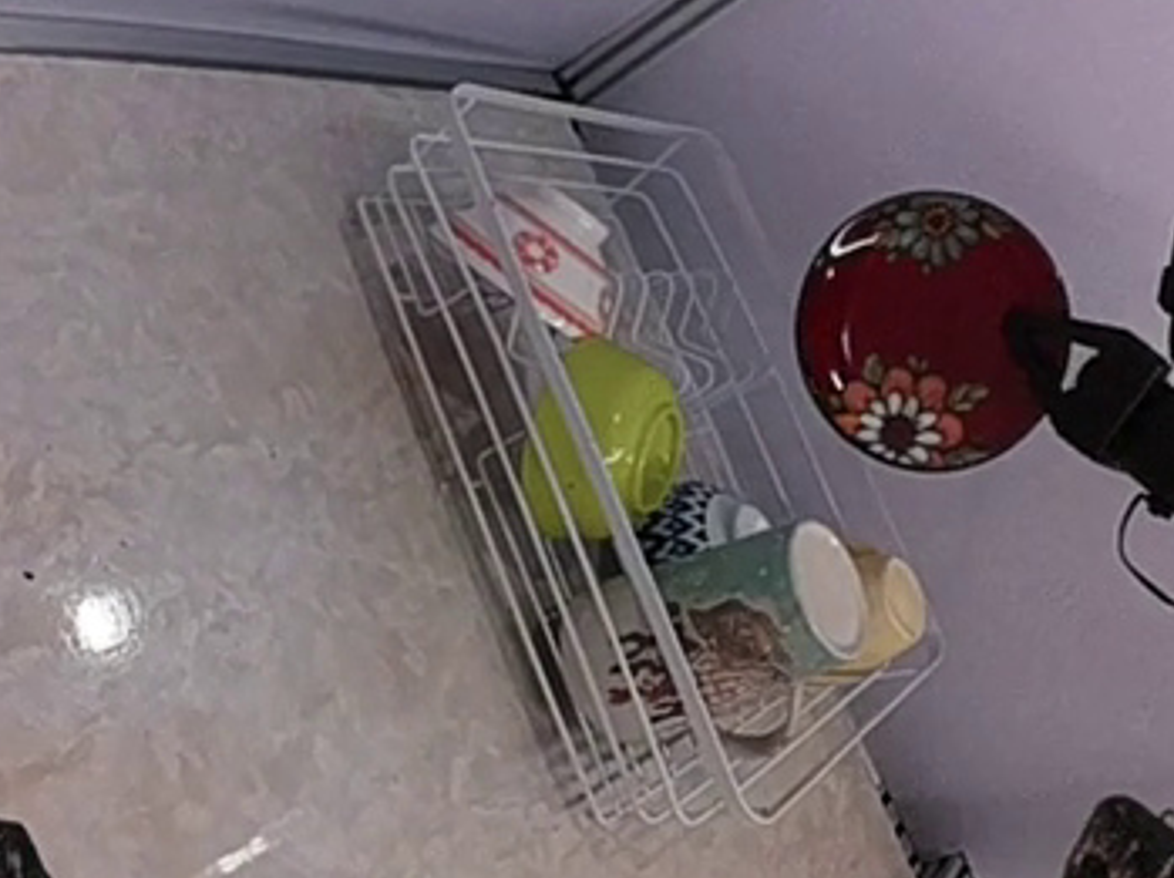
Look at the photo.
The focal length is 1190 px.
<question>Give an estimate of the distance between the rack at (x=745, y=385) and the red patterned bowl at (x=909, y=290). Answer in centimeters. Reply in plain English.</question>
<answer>30.5 cm or so.</answer>
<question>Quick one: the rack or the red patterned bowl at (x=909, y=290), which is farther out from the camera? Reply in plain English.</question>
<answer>the rack</answer>
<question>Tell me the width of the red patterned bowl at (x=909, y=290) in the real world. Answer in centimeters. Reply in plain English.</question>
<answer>The red patterned bowl at (x=909, y=290): about 12.5 cm.</answer>
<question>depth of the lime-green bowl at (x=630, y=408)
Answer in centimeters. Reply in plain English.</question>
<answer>Roughly 59.5 cm.</answer>
